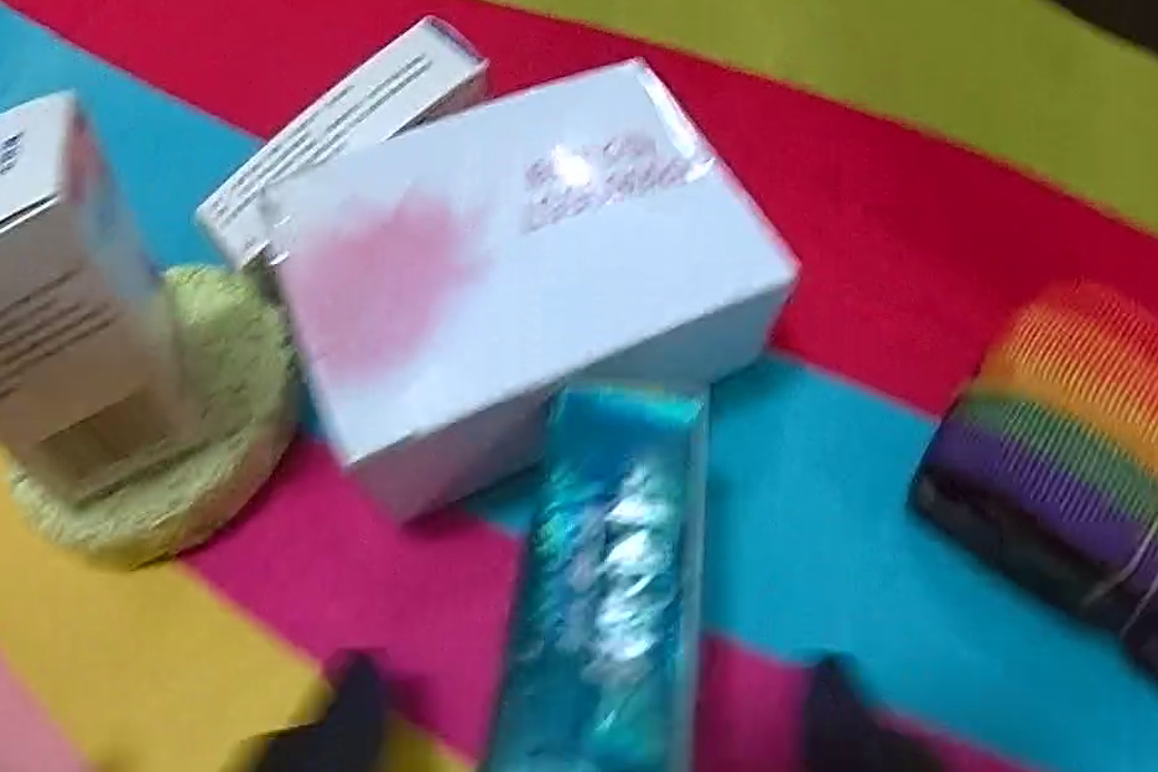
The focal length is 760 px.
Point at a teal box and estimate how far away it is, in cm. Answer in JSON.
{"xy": [605, 583], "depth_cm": 10.3}
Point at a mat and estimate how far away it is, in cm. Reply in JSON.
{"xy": [214, 421], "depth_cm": 14.2}
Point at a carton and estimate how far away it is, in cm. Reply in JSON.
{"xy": [22, 285], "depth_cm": 9.2}
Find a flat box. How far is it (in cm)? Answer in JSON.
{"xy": [536, 273], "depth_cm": 13.0}
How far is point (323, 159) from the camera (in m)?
0.15
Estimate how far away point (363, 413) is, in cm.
12.3
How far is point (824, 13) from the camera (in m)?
0.15
